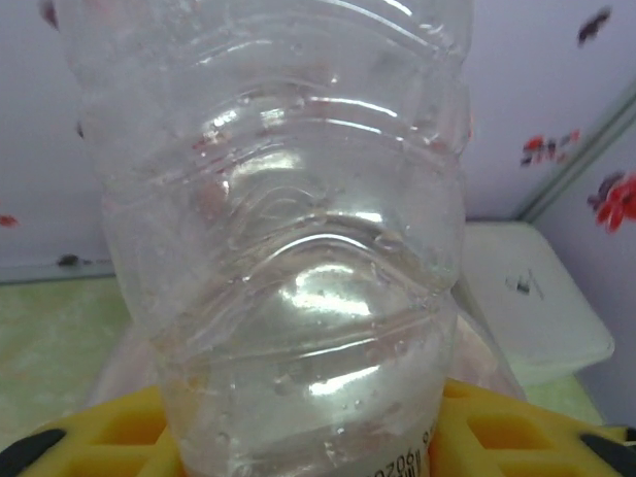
### what is distance of the surface at (3, 265) to the camera
In cm, please. Answer in JSON.
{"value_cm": 54.0}

### Please give distance of the surface at (491, 329) from the surface at (496, 365). In cm, please. Answer in JSON.
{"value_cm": 31.3}

### camera to the surface at (491, 329) distance pls
In cm, please. Answer in JSON.
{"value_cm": 56.5}

### what depth is the surface at (616, 378) at
In cm, please. Answer in JSON.
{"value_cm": 66.7}

### Hey, which is nearer the camera, the surface at (541, 211) or the surface at (496, 365)? Answer in JSON.
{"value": "surface at (496, 365)"}

### In this image, which is closer: the surface at (14, 196) or the surface at (554, 272)? Answer in JSON.
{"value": "surface at (14, 196)"}

